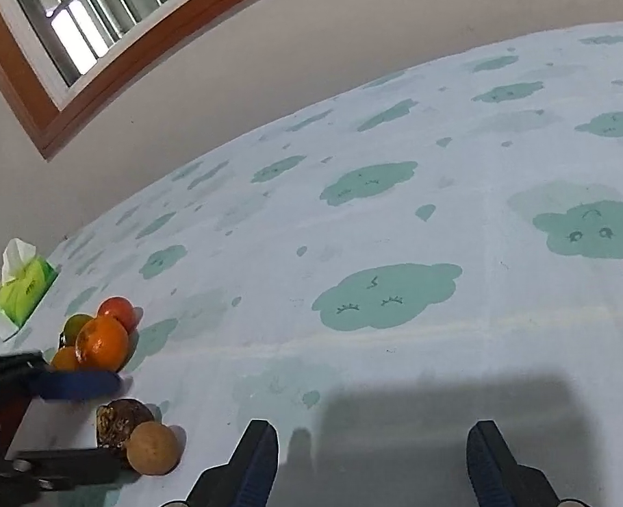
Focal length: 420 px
distance from camera to point (466,22): 623 millimetres.
depth at the matt printed cloth at pixel (511,240): 177 millimetres.
depth to point (521,312): 144 millimetres.
line length point (466,22) to point (521,312): 671 millimetres.
measured depth of point (621,168): 178 millimetres.
point (407,202) z distance from camera: 247 millimetres.
